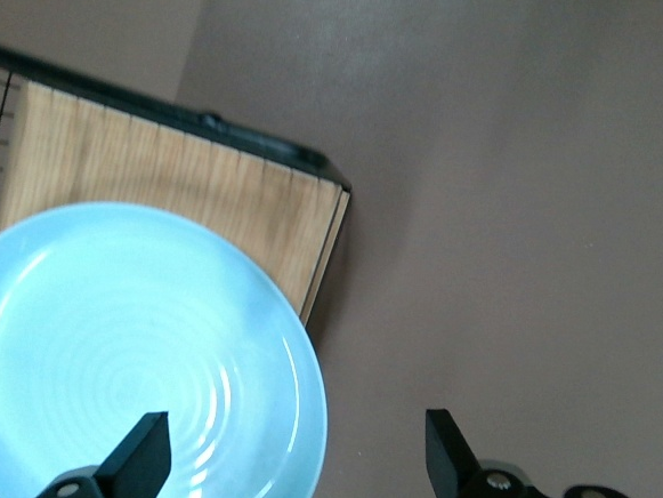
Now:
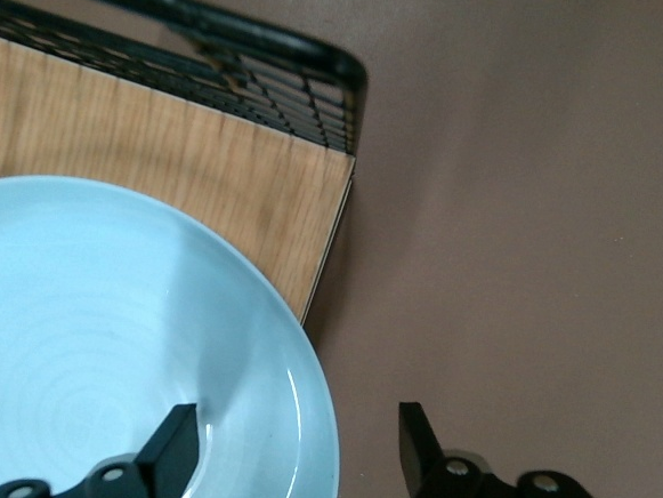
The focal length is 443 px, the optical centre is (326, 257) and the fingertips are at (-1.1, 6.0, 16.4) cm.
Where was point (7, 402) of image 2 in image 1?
[71, 374]
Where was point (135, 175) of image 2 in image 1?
[171, 199]
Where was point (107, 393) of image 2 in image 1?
[149, 368]
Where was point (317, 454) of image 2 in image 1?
[308, 436]
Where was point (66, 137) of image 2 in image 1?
[119, 170]
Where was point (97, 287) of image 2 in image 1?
[141, 285]
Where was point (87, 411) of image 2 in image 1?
[133, 382]
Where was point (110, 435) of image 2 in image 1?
[150, 401]
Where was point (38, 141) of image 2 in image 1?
[98, 173]
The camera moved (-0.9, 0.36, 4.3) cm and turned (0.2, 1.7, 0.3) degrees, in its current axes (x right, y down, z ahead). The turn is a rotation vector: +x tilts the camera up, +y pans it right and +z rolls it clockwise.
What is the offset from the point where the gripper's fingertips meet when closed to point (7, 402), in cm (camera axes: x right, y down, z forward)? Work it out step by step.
Match in image 1: (71, 374)
Lens distortion: small
Without the rotation = (71, 374) rotated by (-0.2, -1.7, -0.3) degrees = (54, 379)
Shift in x = 54 − 7 = 47 px
Pixels from centre = 54 − 326 = -272 px
Depth = (focal length × move right − pixels from centre × move ahead) ÷ shift = (443 × (-0.9) − (-272) × 4.3) ÷ 47 = (-398.7 − (-1169.6)) ÷ 47 = 770.9 ÷ 47 = 16.4 cm
Right of the camera ≈ -12.0 cm
Down from the camera ≈ 5.4 cm
Offset = (right, down, depth) − fingertips = (-12.0, 5.4, 16.4) − (-1.1, 6.0, 16.4) = (-10.9, -0.6, 0.0) cm
If I closed now, would that point be between the fingertips? no
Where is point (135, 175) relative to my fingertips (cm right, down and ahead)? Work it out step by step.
Match in image 1: (171, 199)
Lens distortion: small
Without the rotation = (171, 199) rotated by (-0.2, -1.7, -0.3) degrees = (156, 201)
Shift in y = 201 − 175 = 26 px
Pixels from centre = 201 − 257 = -56 px
Depth = (focal length × move down − pixels from centre × move ahead) ÷ shift = (443 × 0.36 − (-56) × 4.3) ÷ 26 = (159.48 − (-240.8)) ÷ 26 = 400.28 ÷ 26 = 15.4 cm
Right of the camera = (x − centre x) × depth ÷ focal length = (135 − 326) × 15.4 ÷ 443 = -6.6 cm
Down from the camera = (y − centre y) × depth ÷ focal length = (175 − 257) × 15.4 ÷ 443 = -2.9 cm
Offset = (right, down, depth) − fingertips = (-6.6, -2.9, 15.4) − (-1.1, 6.0, 16.4) = (-5.5, -8.9, -1.0) cm
If I closed now, would that point be between the fingertips? no
